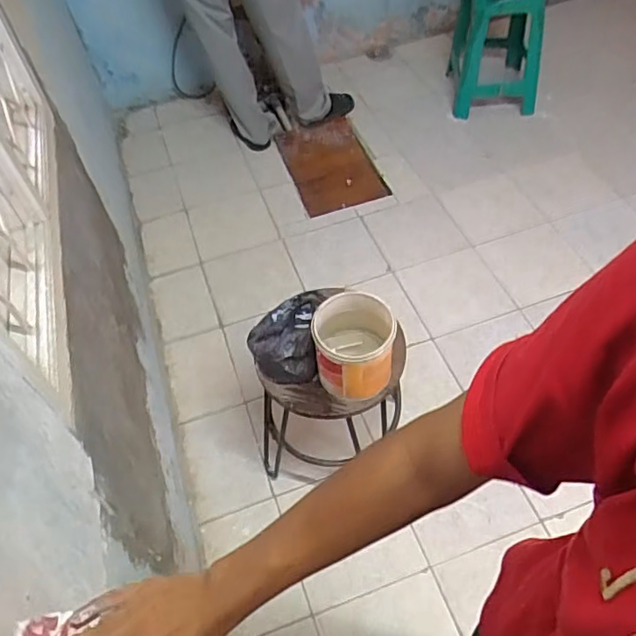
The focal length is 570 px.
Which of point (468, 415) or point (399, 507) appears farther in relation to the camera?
point (399, 507)

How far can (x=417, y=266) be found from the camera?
190.4 cm

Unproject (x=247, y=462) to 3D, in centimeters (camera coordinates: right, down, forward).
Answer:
(-18.5, 37.8, 150.1)

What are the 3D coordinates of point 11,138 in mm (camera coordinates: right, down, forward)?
(-608, -356, 1136)

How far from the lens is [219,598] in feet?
1.658

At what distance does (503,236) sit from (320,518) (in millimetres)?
1726

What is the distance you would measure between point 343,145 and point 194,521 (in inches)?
73.34

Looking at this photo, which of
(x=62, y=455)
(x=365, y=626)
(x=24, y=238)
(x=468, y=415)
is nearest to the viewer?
(x=468, y=415)

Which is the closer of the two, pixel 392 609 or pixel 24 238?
pixel 24 238

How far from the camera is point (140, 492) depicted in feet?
3.499

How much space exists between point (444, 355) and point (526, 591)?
1223mm

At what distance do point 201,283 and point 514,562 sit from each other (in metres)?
1.524

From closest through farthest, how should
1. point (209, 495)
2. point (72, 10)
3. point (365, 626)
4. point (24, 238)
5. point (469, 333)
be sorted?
point (24, 238)
point (365, 626)
point (209, 495)
point (469, 333)
point (72, 10)

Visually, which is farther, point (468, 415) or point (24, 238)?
point (24, 238)

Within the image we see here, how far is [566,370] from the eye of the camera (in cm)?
30.4

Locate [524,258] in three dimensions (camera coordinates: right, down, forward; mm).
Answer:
(707, -203, 1960)

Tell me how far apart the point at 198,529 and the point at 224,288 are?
2.895 feet

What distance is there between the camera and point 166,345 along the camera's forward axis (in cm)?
183.1

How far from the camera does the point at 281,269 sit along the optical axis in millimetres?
2145

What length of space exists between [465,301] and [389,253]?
0.311 m

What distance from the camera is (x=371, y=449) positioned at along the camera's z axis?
0.483 meters

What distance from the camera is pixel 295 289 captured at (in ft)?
7.282

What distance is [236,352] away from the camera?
1844 mm
